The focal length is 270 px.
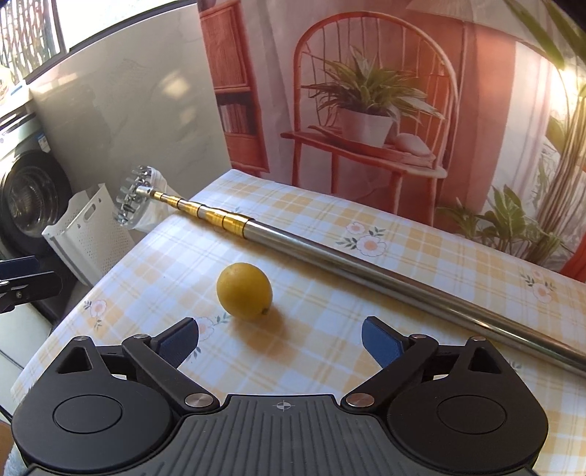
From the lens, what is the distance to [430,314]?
26.0 centimetres

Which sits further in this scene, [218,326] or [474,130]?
[474,130]

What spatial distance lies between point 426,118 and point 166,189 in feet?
1.950

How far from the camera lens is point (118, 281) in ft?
1.154

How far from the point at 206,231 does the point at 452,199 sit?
563 mm

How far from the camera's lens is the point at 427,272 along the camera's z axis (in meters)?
0.302

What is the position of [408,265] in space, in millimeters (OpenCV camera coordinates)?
(159, 12, 315)

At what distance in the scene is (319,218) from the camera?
40.0cm

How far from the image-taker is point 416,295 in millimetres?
256

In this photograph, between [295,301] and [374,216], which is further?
[374,216]

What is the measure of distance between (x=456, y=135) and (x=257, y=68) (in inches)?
21.46

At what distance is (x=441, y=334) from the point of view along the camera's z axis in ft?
0.793

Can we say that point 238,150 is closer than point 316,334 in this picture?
No

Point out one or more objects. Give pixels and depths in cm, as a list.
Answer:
- lemon (245,291): 25.9 cm
- checked table (329,329): 26.9 cm

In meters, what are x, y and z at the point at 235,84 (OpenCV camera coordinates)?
(-0.136, -0.523, 0.712)

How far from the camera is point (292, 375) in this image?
24.0 centimetres

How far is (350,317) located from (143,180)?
50.4 centimetres

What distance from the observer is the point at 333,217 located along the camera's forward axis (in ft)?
1.308
